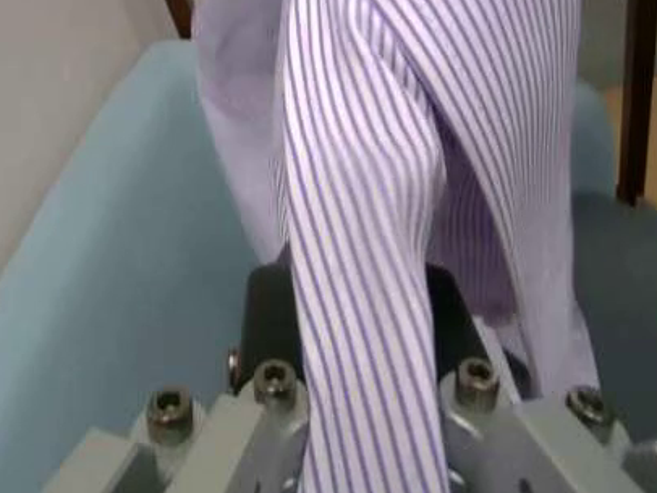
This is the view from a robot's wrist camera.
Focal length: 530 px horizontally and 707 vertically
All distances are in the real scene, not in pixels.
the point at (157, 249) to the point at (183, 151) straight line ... 136 mm
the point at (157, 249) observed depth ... 714 mm
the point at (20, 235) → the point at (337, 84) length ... 635 mm
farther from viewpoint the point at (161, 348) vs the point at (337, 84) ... The point at (161, 348)
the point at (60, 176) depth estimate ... 677 mm
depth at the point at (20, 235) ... 628 mm
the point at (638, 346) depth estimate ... 690 mm
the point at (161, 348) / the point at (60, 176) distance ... 218 mm
